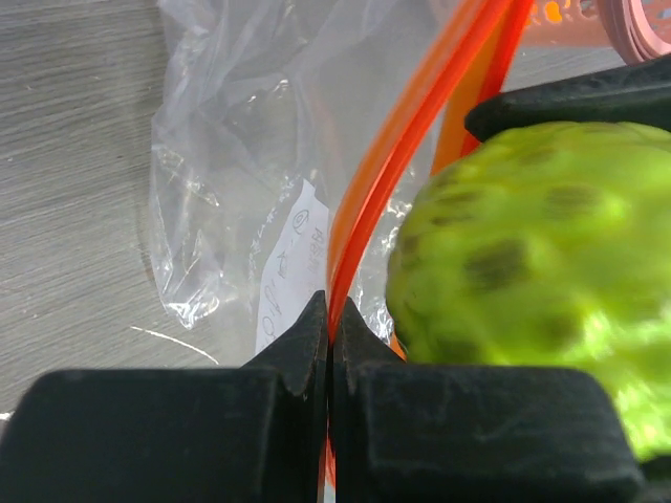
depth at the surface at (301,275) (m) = 0.352
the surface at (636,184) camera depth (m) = 0.067
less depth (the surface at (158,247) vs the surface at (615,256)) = surface at (615,256)
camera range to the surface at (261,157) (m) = 0.314
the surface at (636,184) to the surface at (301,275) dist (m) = 0.297
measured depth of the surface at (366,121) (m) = 0.327
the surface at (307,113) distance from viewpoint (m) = 0.317
